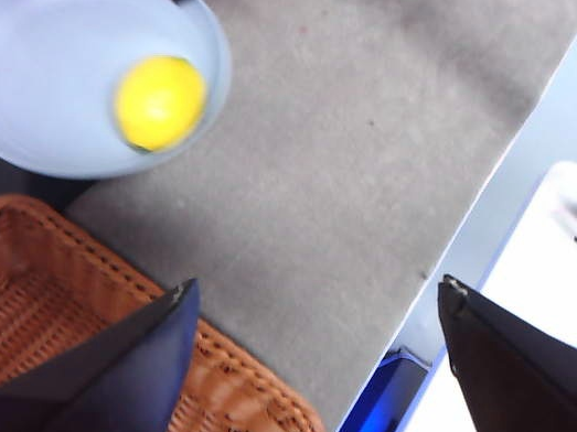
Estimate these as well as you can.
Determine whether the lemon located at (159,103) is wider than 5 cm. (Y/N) Y
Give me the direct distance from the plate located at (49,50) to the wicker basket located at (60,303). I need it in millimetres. roughly 240 mm
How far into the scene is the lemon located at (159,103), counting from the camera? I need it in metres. roughly 0.418 m
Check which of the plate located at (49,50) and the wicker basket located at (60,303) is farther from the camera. the plate
